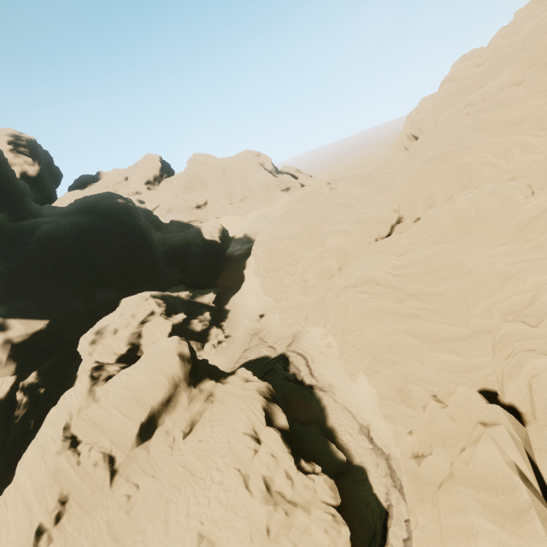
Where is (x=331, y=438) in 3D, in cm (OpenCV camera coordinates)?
(493, 1413, 2336)

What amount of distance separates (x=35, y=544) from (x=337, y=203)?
41312 millimetres

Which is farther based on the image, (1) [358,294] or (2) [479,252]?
(1) [358,294]

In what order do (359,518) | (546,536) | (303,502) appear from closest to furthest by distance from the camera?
(546,536) < (303,502) < (359,518)

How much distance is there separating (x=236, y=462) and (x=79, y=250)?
48450 millimetres

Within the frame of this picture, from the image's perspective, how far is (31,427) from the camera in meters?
33.2

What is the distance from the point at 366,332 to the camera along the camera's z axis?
80.4 feet

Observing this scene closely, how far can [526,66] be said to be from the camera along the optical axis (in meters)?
25.1

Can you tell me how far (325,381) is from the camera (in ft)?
97.7

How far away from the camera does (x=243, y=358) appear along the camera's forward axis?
37844 mm

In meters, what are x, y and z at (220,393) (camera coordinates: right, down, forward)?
(-4.74, 10.65, 24.25)

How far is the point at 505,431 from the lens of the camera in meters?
5.12

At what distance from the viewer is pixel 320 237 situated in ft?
118

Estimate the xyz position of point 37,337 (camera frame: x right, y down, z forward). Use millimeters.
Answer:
(-31889, 8592, 36906)

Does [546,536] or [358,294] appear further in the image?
[358,294]

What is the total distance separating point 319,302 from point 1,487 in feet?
147

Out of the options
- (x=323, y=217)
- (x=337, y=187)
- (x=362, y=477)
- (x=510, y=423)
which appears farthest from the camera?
(x=337, y=187)

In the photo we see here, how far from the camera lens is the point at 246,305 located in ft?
171

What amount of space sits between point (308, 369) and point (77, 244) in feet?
150

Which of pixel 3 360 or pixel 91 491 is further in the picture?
pixel 3 360

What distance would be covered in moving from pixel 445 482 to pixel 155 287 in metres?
55.7

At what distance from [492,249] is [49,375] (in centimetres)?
5085

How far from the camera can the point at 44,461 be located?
60.7 ft
